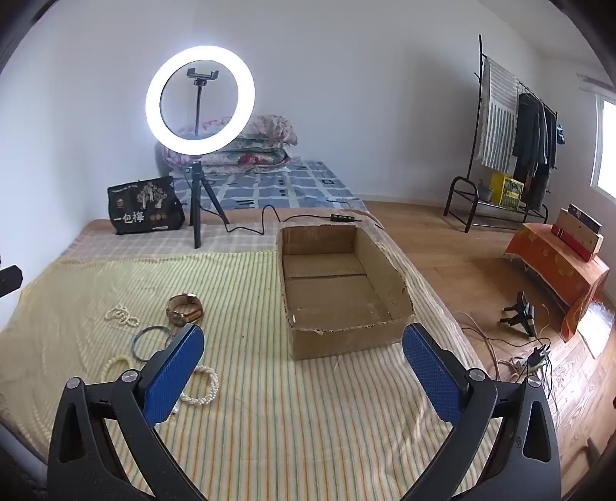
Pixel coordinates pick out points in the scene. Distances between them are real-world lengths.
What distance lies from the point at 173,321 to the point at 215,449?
7.98 inches

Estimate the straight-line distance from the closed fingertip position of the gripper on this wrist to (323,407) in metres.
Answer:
0.167

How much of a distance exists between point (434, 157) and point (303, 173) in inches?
49.69

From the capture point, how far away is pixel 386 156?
169.4 cm

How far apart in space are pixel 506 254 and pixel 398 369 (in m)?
1.533

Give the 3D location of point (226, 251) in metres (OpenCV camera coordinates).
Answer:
(-0.167, -0.011, 0.501)

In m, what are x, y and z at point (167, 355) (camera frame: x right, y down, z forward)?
(-0.051, 0.037, 0.073)

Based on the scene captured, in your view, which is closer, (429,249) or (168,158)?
(168,158)

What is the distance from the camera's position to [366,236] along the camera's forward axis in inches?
17.50

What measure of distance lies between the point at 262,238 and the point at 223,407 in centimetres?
39.9

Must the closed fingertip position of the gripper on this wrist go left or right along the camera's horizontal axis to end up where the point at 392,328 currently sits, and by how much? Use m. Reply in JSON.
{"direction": "right", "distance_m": 0.109}

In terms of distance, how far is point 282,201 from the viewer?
0.820 metres

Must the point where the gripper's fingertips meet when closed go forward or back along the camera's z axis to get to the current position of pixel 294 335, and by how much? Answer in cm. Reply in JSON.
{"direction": "forward", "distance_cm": 12.6}

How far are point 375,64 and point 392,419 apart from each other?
1.977m

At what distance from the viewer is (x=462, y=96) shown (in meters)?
1.368

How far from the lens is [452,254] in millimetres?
1195

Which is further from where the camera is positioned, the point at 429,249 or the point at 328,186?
the point at 429,249

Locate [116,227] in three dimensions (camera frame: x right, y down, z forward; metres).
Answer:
(-0.550, -0.084, 0.537)

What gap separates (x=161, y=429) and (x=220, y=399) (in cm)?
8.6

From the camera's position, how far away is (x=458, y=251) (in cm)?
123.5

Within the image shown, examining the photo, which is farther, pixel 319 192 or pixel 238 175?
pixel 238 175

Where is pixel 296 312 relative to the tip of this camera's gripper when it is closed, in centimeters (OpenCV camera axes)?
(-1.2, 4.8, 22.0)

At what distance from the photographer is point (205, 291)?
0.384 m

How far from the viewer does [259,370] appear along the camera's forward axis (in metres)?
0.267

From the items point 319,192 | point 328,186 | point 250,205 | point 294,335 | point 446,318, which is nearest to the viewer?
point 294,335

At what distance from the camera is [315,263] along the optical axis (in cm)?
46.0

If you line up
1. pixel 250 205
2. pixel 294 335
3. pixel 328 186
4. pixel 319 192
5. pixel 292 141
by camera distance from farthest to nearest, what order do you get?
pixel 292 141 > pixel 328 186 > pixel 319 192 > pixel 250 205 > pixel 294 335
